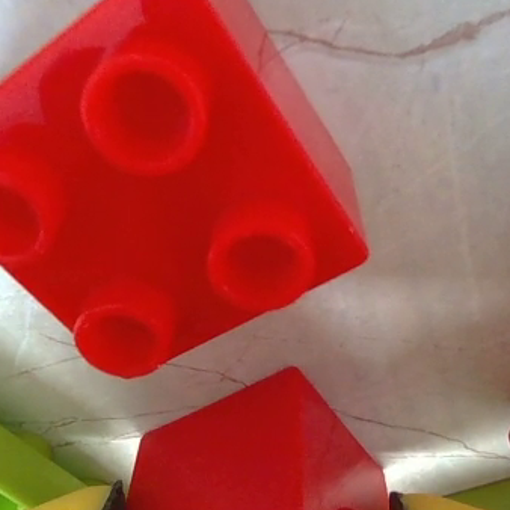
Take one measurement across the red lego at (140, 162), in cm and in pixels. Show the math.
Physical size ≈ 3.0 cm
Edges: (48, 44), (258, 313)
Size in the image = √((258 - 48)² + (313 - 44)²) = 341 px
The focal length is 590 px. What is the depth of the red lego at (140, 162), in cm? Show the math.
Distance from the camera = focal length × physical size / size in the image = 590 × 3.0 / 341 = 5.2 cm
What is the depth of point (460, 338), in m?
0.087
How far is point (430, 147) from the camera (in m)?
0.069
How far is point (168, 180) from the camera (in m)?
0.053
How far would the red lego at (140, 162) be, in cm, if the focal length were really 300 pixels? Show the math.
Distance from the camera = focal length × physical size / size in the image = 300 × 3.0 / 341 = 2.6 cm
